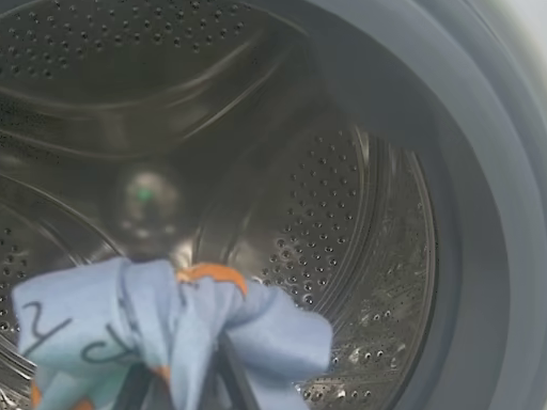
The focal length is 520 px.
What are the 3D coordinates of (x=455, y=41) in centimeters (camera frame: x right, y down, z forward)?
(5.8, -5.2, 18.5)

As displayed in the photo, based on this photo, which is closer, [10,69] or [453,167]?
[453,167]

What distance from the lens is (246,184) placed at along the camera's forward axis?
1.764ft

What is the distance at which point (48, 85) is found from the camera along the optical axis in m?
0.48

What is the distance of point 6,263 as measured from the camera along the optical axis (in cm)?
51.5

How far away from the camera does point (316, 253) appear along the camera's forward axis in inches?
22.00

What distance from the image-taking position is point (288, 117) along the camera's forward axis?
20.98 inches

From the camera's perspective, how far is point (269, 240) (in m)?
0.55

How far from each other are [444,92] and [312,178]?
0.36 metres

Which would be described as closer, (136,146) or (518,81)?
(518,81)

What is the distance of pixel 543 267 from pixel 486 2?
0.10 metres

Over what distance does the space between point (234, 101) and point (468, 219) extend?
1.126 ft

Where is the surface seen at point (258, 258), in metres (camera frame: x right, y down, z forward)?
(-0.014, 0.058, 0.549)

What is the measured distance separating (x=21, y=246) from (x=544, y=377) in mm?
474

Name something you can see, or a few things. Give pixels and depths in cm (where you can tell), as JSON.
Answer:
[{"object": "clothes", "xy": [157, 312]}, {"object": "steel drum", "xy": [115, 121], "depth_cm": 50.5}]

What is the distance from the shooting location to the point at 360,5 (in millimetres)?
174

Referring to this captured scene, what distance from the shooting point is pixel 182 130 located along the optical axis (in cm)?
51.8
